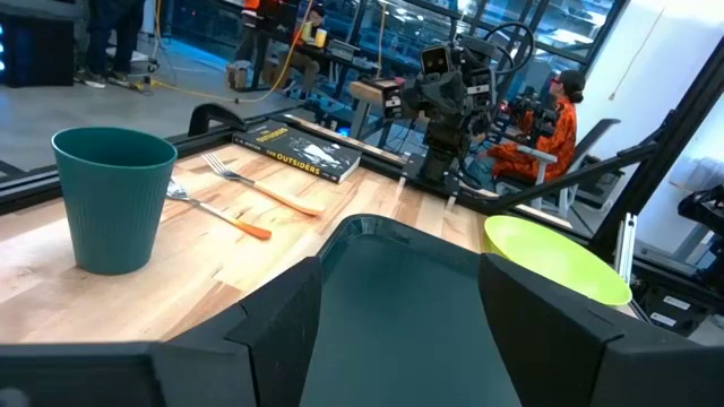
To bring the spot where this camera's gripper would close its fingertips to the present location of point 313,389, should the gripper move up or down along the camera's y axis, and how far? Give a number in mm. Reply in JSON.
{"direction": "down", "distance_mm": 114}

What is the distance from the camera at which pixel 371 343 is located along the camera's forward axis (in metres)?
0.328

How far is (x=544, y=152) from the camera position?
1866mm

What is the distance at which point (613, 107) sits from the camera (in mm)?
4115

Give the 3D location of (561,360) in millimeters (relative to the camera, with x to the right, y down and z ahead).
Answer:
(37, 29, 68)

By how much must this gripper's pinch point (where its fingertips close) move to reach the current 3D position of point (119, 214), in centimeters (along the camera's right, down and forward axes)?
(-19.6, -1.4, 16.5)

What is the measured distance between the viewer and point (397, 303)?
1.285 feet

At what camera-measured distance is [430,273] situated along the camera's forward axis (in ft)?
1.540

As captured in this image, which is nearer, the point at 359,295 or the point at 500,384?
the point at 500,384

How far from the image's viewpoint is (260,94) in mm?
4483

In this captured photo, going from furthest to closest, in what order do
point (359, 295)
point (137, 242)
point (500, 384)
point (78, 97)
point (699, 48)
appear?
point (699, 48) → point (78, 97) → point (359, 295) → point (500, 384) → point (137, 242)

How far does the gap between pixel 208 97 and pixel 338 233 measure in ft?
12.639

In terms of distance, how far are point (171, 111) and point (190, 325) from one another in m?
3.396

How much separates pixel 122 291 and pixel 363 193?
1.340 feet

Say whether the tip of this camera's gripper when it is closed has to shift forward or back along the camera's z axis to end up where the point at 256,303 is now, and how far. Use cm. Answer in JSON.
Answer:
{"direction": "back", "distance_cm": 3.6}

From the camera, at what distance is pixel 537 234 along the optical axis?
662 mm

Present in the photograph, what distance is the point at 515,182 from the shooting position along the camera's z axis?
191.5cm

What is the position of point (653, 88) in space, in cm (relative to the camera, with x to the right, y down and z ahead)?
(308.6, -127.1, 389.1)

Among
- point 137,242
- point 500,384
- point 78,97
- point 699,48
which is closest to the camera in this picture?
point 137,242

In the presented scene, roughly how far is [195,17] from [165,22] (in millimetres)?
353

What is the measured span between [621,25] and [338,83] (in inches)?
123.97

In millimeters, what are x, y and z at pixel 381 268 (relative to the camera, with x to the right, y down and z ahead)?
(20, 74, 444)

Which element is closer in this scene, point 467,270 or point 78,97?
point 467,270

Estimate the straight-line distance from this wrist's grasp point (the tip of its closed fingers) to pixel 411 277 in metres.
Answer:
0.346

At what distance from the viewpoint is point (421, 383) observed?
304 millimetres

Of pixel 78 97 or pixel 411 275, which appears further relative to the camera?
pixel 78 97

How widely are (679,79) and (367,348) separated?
4970 millimetres
